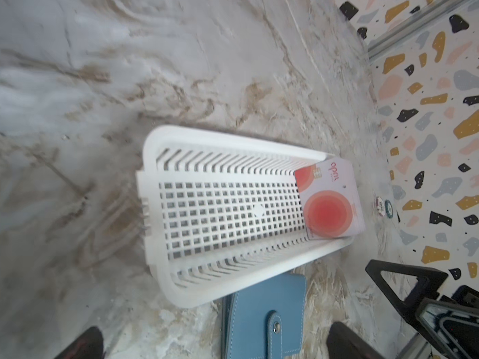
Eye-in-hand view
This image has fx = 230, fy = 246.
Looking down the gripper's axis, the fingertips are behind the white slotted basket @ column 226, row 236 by 0.12 meters.
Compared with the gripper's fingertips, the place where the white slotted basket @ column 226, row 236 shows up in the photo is higher.
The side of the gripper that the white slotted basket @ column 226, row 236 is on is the right.
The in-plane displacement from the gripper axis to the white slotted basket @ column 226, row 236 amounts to 0.01 meters to the right and 0.03 meters down.
